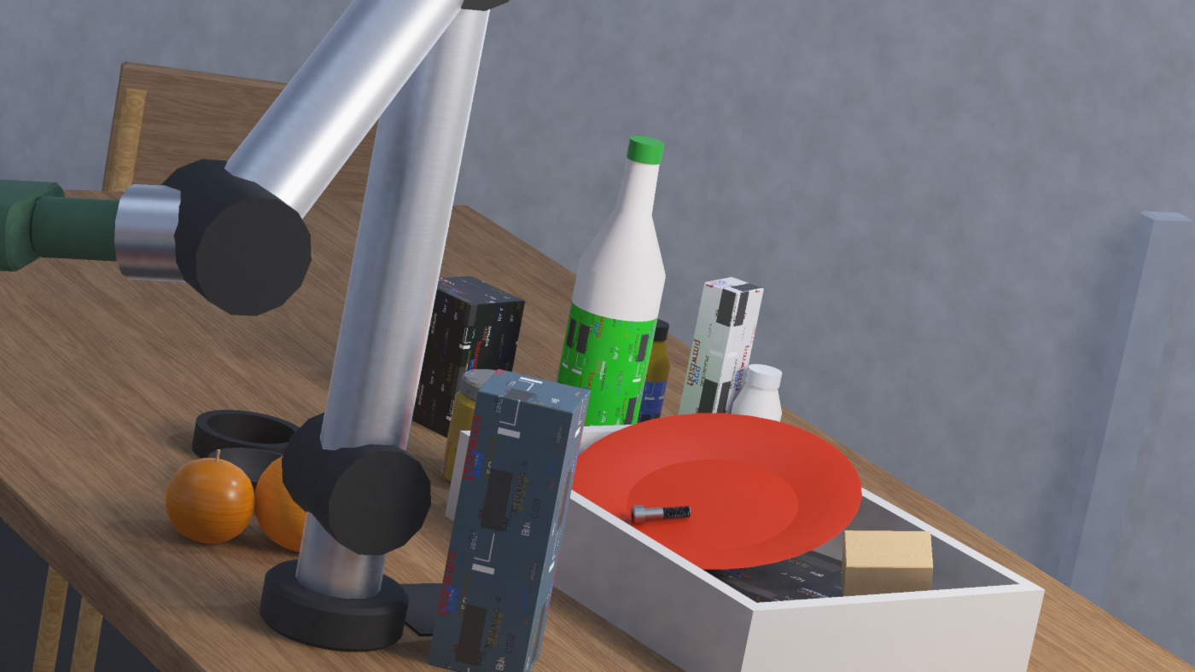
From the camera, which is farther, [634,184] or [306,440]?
[634,184]

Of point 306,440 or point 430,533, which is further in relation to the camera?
point 430,533

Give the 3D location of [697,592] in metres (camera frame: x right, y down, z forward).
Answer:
(0.077, 0.196, 3.116)

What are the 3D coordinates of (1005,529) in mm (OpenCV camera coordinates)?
(629, 298, 6281)

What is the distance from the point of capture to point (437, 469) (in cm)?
350.0

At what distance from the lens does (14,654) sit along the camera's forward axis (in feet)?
17.839

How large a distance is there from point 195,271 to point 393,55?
24.0 centimetres

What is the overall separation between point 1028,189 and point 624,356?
2.756 meters

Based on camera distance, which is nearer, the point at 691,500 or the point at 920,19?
the point at 691,500

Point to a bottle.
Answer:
(618,298)

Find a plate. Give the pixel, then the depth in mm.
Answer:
[725, 486], 3363 mm

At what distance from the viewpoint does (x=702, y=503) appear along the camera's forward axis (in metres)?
3.340

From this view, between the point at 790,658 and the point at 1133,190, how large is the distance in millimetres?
3092

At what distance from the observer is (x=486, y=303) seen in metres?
3.572

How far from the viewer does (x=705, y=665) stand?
3.110 meters

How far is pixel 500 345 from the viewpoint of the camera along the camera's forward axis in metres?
3.600

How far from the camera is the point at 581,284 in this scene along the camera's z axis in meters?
3.512

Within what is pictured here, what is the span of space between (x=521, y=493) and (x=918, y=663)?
388 millimetres

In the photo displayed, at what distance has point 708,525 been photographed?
331.0 cm
